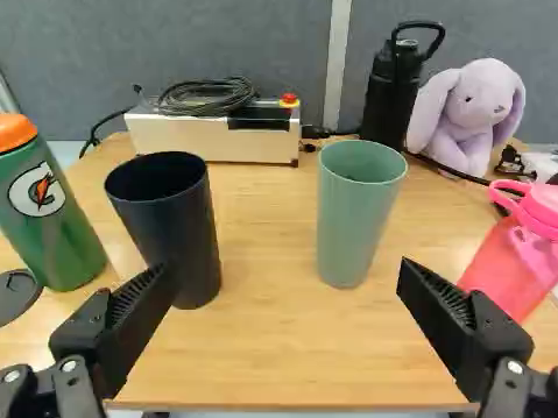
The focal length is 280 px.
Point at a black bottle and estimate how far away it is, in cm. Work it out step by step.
Position in the image: (397, 65)
Endpoints: (371, 69), (418, 87)
Size in pixels = √((418 − 371)² + (87 − 69)²) = 50 px
Actual size ≈ 7.1 cm
Distance = focal length × actual size / size in pixels = 280 × 7.1 / 50 = 39.8 cm
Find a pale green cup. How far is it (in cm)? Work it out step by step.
Position in the image: (361, 171)
Endpoints: (320, 273), (370, 142)
Size in pixels = √((370 − 320)² + (273 − 142)²) = 140 px
Actual size ≈ 17.3 cm
Distance = focal length × actual size / size in pixels = 280 × 17.3 / 140 = 34.6 cm
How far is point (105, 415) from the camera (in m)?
0.088
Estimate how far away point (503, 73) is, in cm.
47.1
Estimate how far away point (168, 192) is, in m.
0.309
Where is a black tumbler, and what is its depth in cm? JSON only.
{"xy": [175, 238], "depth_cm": 25.8}
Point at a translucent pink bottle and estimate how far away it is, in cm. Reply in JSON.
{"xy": [527, 253], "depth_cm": 23.4}
